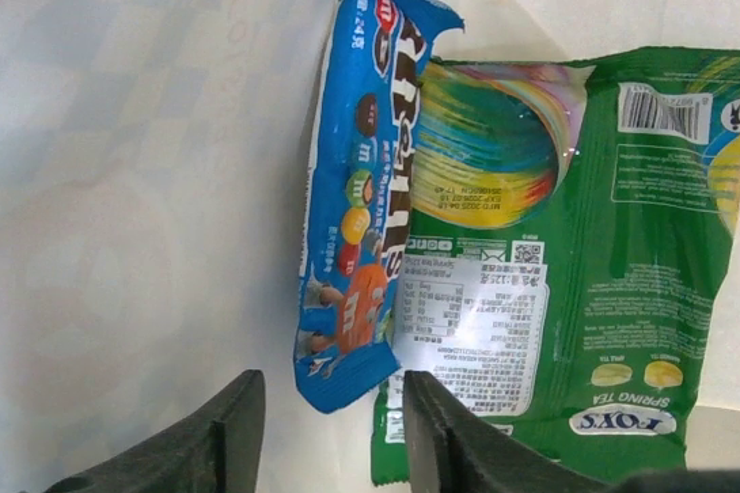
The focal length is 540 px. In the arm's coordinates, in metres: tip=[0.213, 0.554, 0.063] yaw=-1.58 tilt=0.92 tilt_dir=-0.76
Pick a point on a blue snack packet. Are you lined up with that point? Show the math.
Blue snack packet: pixel (387, 27)
Going straight down, the gripper lands at: (302, 364)
Gap right in the image ≈ 0.036 m
Gap up in the image ≈ 0.097 m
Image right, in the arm's axes = (cos(yaw), sin(yaw)) = (cos(-1.58), sin(-1.58)) = (-0.009, -1.000)
Image up, in the arm's axes = (-sin(yaw), cos(yaw)) = (1.000, -0.009)
Move = gap right · image right + gap up · image up = 0.036 · (-0.009, -1.000) + 0.097 · (1.000, -0.009) = (0.097, -0.037) m
Target = tip + move = (0.213, 0.554) + (0.097, -0.037) = (0.310, 0.517) m
Length of the move = √(0.097² + (-0.037)²) = 0.104 m
Lined up (within 0.02 m)? 0.104 ≥ 0.02, so no
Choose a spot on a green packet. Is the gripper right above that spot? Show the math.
Green packet: pixel (577, 186)
Going straight down, the gripper lands at: (302, 364)
Gap right in the image ≈ 0.114 m
Gap up in the image ≈ 0.050 m
Image right, in the arm's axes = (cos(yaw), sin(yaw)) = (cos(-1.58), sin(-1.58)) = (-0.009, -1.000)
Image up, in the arm's axes = (-sin(yaw), cos(yaw)) = (1.000, -0.009)
Move = gap right · image right + gap up · image up = 0.114 · (-0.009, -1.000) + 0.050 · (1.000, -0.009) = (0.049, -0.114) m
Target = tip + move = (0.213, 0.554) + (0.049, -0.114) = (0.262, 0.440) m
Length of the move = √(0.049² + (-0.114)²) = 0.124 m
Lined up (within 0.02 m)? 0.124 ≥ 0.02, so no
